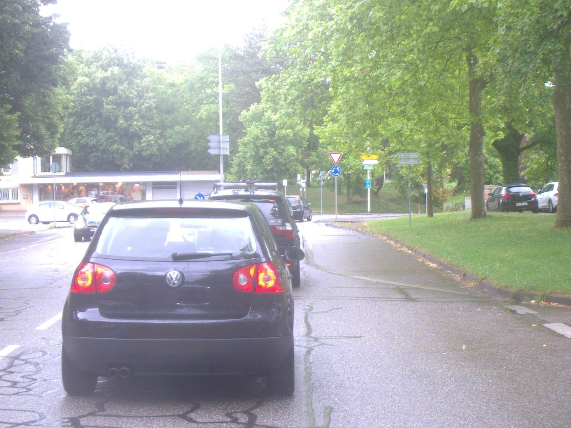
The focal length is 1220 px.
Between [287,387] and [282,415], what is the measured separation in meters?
0.44

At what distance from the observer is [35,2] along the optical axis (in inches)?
893

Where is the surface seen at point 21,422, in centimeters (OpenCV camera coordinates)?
(-179, 141, 827)

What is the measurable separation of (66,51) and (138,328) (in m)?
18.2

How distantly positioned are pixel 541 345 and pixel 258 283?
5080 mm

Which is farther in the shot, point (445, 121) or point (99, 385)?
point (445, 121)

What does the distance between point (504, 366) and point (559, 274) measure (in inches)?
366

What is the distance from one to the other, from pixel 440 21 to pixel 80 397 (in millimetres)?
28995

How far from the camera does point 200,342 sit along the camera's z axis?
8.45 metres

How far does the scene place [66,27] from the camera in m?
26.1

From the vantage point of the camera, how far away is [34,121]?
189 feet

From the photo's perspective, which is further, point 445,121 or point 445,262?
point 445,121

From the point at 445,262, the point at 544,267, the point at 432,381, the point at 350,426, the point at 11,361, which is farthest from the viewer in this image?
the point at 445,262

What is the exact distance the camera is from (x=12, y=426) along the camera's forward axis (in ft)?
26.2

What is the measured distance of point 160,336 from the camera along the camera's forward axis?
27.6ft

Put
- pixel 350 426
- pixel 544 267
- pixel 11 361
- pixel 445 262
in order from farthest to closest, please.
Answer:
pixel 445 262
pixel 544 267
pixel 11 361
pixel 350 426

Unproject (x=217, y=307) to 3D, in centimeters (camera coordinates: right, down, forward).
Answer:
(-47, 65, 846)

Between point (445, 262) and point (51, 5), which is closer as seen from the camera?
point (51, 5)

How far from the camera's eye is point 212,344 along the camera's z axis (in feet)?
27.6

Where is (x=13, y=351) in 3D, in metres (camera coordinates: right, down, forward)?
(-2.64, 1.33, 11.84)

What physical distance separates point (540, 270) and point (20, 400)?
43.9 feet

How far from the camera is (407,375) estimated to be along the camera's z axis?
34.2ft

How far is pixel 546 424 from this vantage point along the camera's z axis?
835 centimetres
